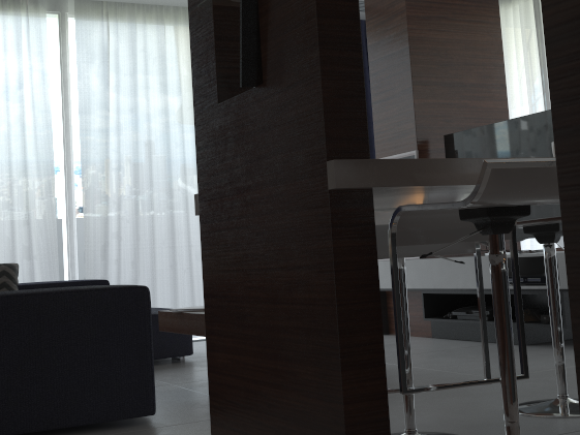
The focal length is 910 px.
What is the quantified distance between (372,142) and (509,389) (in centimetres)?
567

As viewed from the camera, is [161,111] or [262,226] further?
[161,111]

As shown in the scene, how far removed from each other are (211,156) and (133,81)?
4538 millimetres

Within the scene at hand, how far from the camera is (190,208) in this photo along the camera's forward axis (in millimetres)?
7005

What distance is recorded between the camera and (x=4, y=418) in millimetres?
3100

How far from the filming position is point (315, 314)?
1.96 m

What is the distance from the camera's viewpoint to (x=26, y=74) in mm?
6537

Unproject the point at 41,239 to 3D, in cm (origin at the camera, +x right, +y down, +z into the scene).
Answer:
(-177, 15, 651)

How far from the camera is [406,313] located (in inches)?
107

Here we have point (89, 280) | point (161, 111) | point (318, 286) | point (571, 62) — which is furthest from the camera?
point (161, 111)

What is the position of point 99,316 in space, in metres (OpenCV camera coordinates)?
(-0.68, 0.35, 3.27)

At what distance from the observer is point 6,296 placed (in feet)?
10.3

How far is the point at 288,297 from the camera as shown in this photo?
2.07 m

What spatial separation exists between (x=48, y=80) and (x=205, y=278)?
14.8 feet

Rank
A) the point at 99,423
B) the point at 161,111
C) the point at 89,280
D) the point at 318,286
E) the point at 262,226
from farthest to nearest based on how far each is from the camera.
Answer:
the point at 161,111 → the point at 89,280 → the point at 99,423 → the point at 262,226 → the point at 318,286

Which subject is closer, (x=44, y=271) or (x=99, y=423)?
(x=99, y=423)

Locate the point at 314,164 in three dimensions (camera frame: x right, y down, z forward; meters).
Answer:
(0.05, -0.11, 1.94)

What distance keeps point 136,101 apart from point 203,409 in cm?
367

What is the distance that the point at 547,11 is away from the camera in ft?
4.29

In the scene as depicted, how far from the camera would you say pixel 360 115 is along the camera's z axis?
76.3 inches

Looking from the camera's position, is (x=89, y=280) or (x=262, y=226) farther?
(x=89, y=280)

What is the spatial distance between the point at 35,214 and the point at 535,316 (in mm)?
3524

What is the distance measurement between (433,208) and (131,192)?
16.1ft
